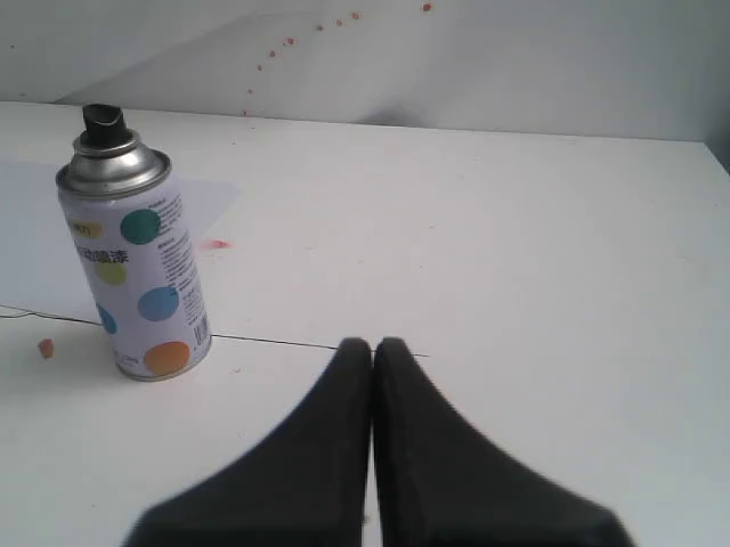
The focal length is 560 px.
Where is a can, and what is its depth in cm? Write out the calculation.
Pixel: (136, 274)
Edges: (88, 105), (182, 373)
Size in pixels = √((182 - 88)² + (373 - 105)²) = 284 px
Actual size ≈ 17.0 cm
Distance from the camera = focal length · actual size / size in pixels = 560 · 17.0 / 284 = 33.5 cm
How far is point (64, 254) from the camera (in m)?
0.477
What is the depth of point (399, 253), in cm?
47.9
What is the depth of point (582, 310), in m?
0.417
